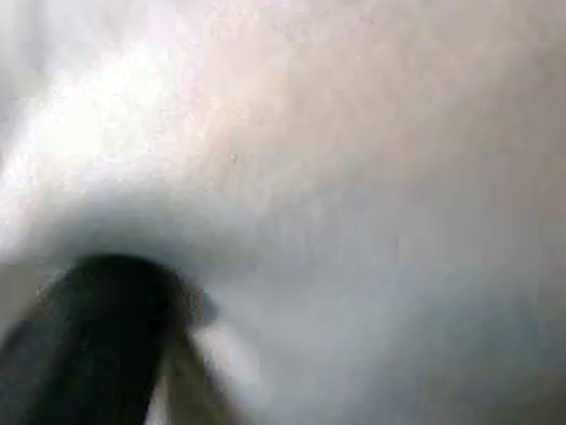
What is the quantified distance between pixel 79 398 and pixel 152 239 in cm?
1.7

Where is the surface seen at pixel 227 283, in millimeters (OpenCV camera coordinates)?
(-5, 7, 70)

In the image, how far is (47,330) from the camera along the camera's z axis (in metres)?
0.069

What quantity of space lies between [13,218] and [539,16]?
59mm

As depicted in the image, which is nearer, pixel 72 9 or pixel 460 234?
pixel 460 234

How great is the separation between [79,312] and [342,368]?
27mm

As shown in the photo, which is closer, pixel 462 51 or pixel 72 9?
pixel 462 51

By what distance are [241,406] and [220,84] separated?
38 mm

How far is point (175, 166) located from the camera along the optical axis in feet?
0.214

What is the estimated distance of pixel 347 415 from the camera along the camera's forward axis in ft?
0.225

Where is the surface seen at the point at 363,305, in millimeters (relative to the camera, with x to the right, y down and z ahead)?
(7, 8, 61)

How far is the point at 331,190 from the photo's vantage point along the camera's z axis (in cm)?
5.9

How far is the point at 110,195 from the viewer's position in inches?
2.82

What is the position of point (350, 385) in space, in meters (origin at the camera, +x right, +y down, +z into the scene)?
(0.006, 0.016, 0.066)

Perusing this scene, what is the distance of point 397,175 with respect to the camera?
57mm

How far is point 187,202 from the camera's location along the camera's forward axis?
0.066m

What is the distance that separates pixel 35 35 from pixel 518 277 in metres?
0.064

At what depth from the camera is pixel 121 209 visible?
72mm

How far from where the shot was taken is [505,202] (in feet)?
0.180
